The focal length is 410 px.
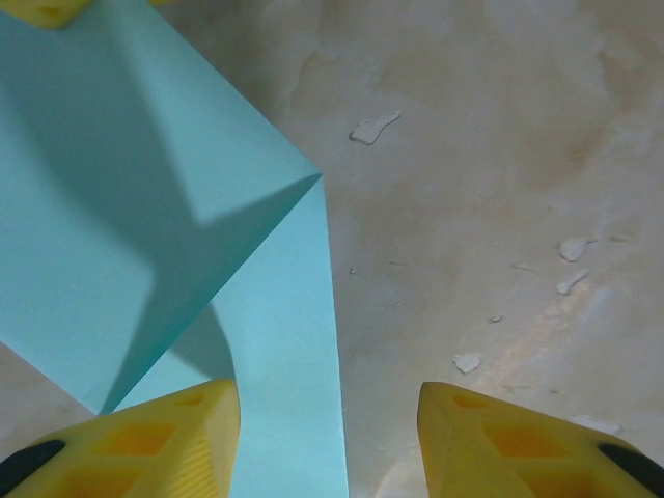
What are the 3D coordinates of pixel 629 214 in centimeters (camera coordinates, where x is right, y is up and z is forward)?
(9.3, 1.2, 12.3)

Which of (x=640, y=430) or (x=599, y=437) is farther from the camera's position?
(x=640, y=430)

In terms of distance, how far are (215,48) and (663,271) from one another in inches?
6.15

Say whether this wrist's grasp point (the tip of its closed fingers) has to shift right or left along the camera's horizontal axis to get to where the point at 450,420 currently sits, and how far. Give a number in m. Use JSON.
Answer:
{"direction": "right", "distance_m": 0.022}

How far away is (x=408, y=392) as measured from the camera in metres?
0.127

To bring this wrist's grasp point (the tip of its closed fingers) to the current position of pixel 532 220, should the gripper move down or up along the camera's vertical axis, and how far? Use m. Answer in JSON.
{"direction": "up", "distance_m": 0.044}

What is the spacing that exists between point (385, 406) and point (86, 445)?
0.087 meters

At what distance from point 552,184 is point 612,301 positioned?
0.040 metres

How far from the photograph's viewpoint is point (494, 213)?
0.413 ft

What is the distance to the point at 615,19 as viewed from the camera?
0.406 ft

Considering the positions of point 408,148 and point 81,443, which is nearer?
point 81,443

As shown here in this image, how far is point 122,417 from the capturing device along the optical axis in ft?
0.240

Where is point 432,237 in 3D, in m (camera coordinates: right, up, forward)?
(0.033, 0.005, 0.127)

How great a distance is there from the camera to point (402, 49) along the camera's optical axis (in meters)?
0.128

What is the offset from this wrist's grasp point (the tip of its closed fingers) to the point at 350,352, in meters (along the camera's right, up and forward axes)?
(0.007, 0.003, 0.035)

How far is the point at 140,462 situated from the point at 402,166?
4.05 inches

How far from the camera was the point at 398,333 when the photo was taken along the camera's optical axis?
128mm

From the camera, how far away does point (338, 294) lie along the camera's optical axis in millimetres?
129

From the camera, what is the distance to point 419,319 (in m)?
0.127

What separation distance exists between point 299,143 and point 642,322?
4.70 inches

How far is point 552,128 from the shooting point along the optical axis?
0.125 m

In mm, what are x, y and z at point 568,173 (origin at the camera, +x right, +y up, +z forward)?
(75, 24, 125)

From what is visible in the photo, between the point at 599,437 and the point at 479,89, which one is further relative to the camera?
the point at 479,89

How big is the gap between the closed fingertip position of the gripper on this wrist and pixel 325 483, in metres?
0.048
